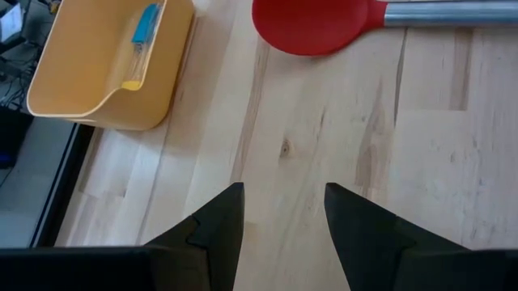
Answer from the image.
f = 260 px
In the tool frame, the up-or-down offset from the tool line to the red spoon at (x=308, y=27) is 76mm up.
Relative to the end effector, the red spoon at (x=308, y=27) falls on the right.
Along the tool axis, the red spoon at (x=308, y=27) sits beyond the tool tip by 148mm.
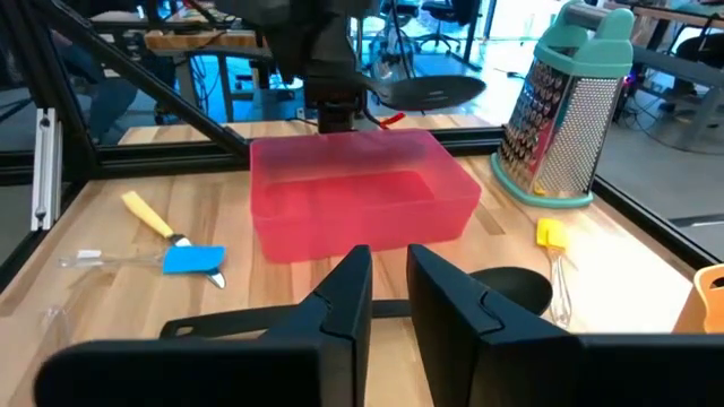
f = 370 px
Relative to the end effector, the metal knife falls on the left.
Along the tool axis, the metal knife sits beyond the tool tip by 326mm.
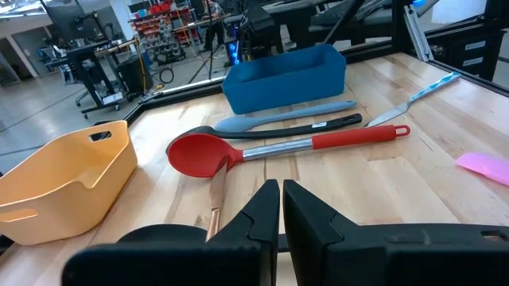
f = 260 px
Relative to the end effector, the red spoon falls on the left.
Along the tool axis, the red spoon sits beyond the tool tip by 259mm.
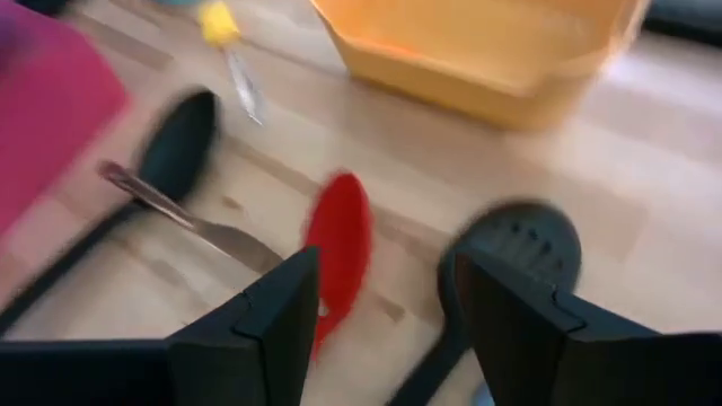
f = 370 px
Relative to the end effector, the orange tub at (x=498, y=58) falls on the right.
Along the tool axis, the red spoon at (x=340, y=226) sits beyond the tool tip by 96mm.
